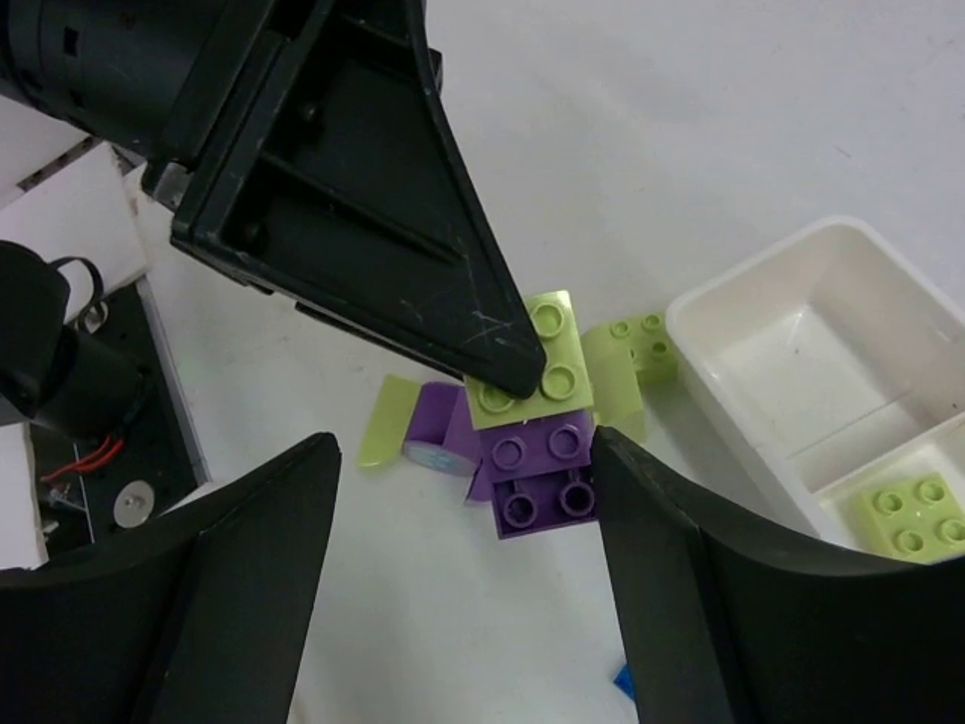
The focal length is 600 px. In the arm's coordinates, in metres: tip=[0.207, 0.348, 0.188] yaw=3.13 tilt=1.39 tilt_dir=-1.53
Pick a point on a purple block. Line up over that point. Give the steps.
Purple block: at (548, 501)
Going straight down, the gripper lands at: (473, 454)
Gap right in the picture ≈ 0.016 m
Gap up in the picture ≈ -0.011 m
Picture right, in the arm's axes = (cos(yaw), sin(yaw)) = (cos(3.13), sin(3.13)) = (-1.000, 0.012)
Picture up, in the arm's axes = (-sin(yaw), cos(yaw)) = (-0.012, -1.000)
Move = gap right · picture right + gap up · picture up = 0.016 · (-1.000, 0.012) + (-0.011) · (-0.012, -1.000) = (-0.016, 0.011) m
New position = tip + move = (0.207, 0.348) + (-0.016, 0.011) = (0.191, 0.359) m
Length of the move = √((-0.016)² + 0.011²) = 0.019 m
Lined up before the move (within 0.02 m)? 0.019 < 0.02, so yes
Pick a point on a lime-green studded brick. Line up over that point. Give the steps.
Lime-green studded brick: at (564, 391)
Going straight down, the gripper lands at: (473, 454)
Gap right in the picture ≈ 0.025 m
Gap up in the picture ≈ 0.012 m
Picture right, in the arm's axes = (cos(yaw), sin(yaw)) = (cos(3.13), sin(3.13)) = (-1.000, 0.012)
Picture up, in the arm's axes = (-sin(yaw), cos(yaw)) = (-0.012, -1.000)
Move = gap right · picture right + gap up · picture up = 0.025 · (-1.000, 0.012) + 0.012 · (-0.012, -1.000) = (-0.025, -0.012) m
New position = tip + move = (0.207, 0.348) + (-0.025, -0.012) = (0.182, 0.336) m
Length of the move = √((-0.025)² + (-0.012)²) = 0.028 m
Lined up before the move (within 0.02 m)? 0.028 ≥ 0.02, so no
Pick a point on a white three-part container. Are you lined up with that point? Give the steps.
White three-part container: at (822, 353)
Going straight down, the gripper lands at: (473, 454)
Gap right in the picture ≈ 0.136 m
Gap up in the picture ≈ 0.093 m
Picture right, in the arm's axes = (cos(yaw), sin(yaw)) = (cos(3.13), sin(3.13)) = (-1.000, 0.012)
Picture up, in the arm's axes = (-sin(yaw), cos(yaw)) = (-0.012, -1.000)
Move = gap right · picture right + gap up · picture up = 0.136 · (-1.000, 0.012) + 0.093 · (-0.012, -1.000) = (-0.137, -0.091) m
New position = tip + move = (0.207, 0.348) + (-0.137, -0.091) = (0.070, 0.257) m
Length of the move = √((-0.137)² + (-0.091)²) = 0.164 m
Lined up (within 0.02 m)? 0.164 ≥ 0.02, so no
